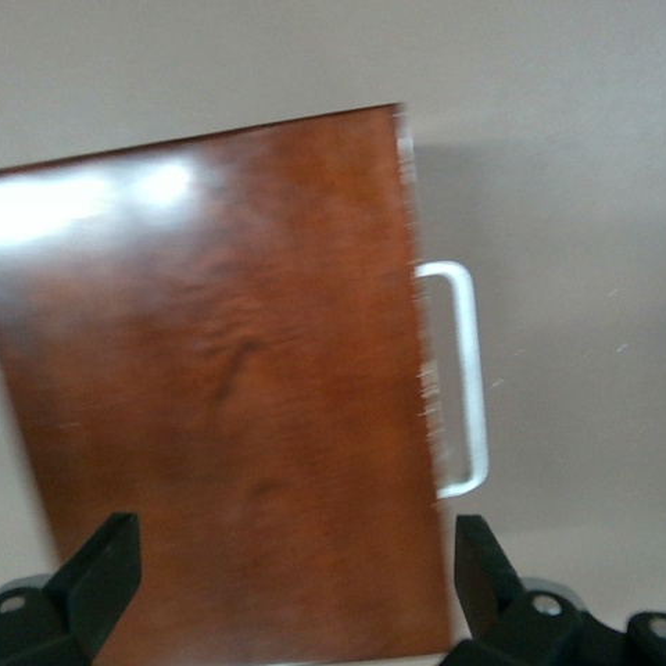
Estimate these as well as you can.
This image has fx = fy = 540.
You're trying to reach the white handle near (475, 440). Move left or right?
Right

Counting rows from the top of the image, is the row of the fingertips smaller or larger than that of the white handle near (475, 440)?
Larger

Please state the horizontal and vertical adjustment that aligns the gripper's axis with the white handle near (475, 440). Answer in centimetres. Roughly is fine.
Right by 16 cm / down by 7 cm

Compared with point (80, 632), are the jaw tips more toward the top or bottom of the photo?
Top

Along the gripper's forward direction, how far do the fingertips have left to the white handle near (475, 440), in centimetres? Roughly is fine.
Roughly 37 cm

